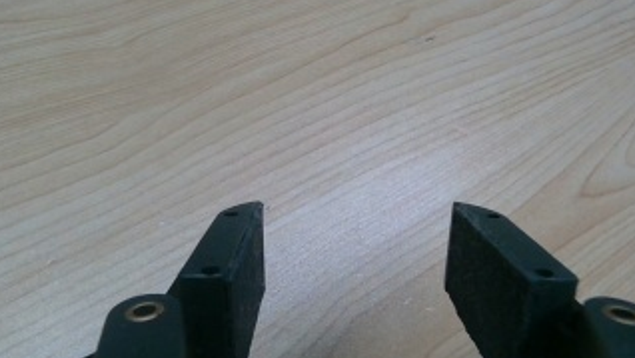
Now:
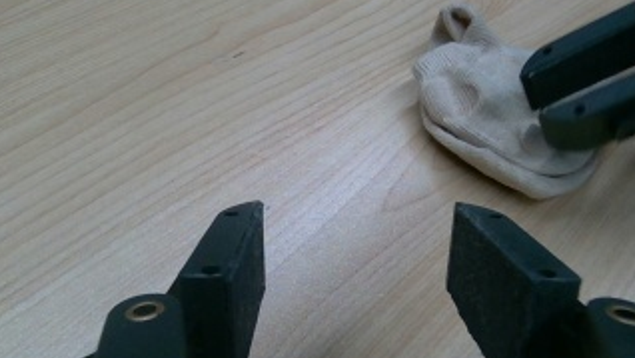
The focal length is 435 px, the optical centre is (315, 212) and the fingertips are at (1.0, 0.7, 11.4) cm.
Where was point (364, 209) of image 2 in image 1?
[562, 192]
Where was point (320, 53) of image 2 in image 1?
[506, 46]
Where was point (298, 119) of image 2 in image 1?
[493, 102]
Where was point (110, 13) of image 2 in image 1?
out of view
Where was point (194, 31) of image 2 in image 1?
[386, 13]
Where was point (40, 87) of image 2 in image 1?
[256, 46]
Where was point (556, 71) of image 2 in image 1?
out of view
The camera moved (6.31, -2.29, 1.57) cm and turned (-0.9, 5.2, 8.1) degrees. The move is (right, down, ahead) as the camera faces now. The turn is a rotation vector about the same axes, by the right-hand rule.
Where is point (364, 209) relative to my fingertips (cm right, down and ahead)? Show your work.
Same point in image 1: (562, 192)
Lens distortion: small
Corrected for the turn = (562, 192) rotated by (0.9, -5.2, -8.1) degrees = (507, 156)
Parallax in x = 507 - 364 = 143 px
Pixels from centre = 507 - 315 = 192 px
Depth = (focal length * move right - pixels from centre * move ahead) / parallax = (435 * 6.31 - 192 * 1.57) / 143 = (2744.85 - 301.44) / 143 = 2443.41 / 143 = 17.1 cm
Right of the camera = (x - centre x) * depth / focal length = (364 - 315) * 17.1 / 435 = 1.9 cm
Down from the camera = (y - centre y) * depth / focal length = (209 - 212) * 17.1 / 435 = -0.1 cm
Offset = (right, down, depth) - fingertips = (1.9, -0.1, 17.1) - (1.0, 0.7, 11.4) = (0.9, -0.8, 5.7) cm
Would the fingertips close on that exact spot? no
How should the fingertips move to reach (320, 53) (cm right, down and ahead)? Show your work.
Same point in image 1: (506, 46)
Lens distortion: small
Corrected for the turn = (506, 46) rotated by (0.9, -5.2, -8.1) degrees = (437, 22)
Parallax in x = 437 - 320 = 117 px
Pixels from centre = 437 - 315 = 122 px
Depth = (focal length * move right - pixels from centre * move ahead) / parallax = (435 * 6.31 - 122 * 1.57) / 117 = (2744.85 - 191.54) / 117 = 2553.31 / 117 = 21.8 cm
Right of the camera = (x - centre x) * depth / focal length = (320 - 315) * 21.8 / 435 = 0.3 cm
Down from the camera = (y - centre y) * depth / focal length = (53 - 212) * 21.8 / 435 = -8.0 cm
Offset = (right, down, depth) - fingertips = (0.3, -8.0, 21.8) - (1.0, 0.7, 11.4) = (-0.7, -8.7, 10.4) cm
Would the fingertips close on that exact spot? no
